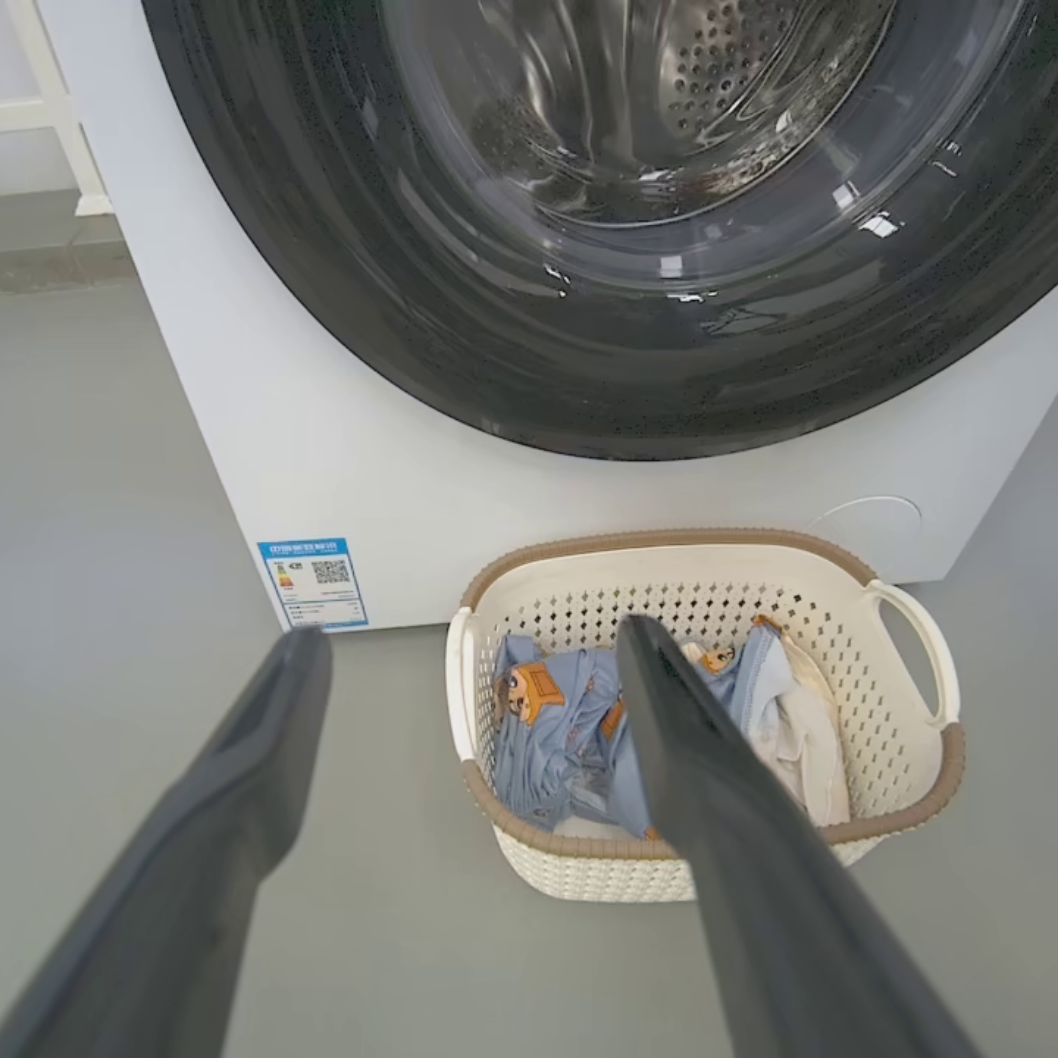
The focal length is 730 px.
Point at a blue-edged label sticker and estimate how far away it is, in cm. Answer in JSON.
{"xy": [309, 563], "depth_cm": 52.9}
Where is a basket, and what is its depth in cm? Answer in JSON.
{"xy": [707, 578], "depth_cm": 52.0}
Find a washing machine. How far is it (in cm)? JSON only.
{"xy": [609, 266], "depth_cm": 39.0}
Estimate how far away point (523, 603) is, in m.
0.52
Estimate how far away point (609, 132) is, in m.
0.38
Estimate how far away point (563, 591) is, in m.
0.52
